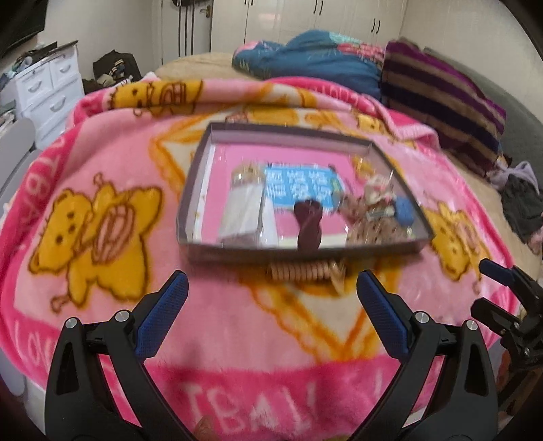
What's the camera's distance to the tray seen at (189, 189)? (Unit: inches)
8.4 in.

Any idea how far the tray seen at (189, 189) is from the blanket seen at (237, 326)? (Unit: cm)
14.8 cm.

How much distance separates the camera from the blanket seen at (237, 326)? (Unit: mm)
160 mm.

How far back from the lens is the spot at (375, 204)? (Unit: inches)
9.4 in.

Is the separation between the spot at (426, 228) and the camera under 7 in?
No.

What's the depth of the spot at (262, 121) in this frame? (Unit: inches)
15.8 in.

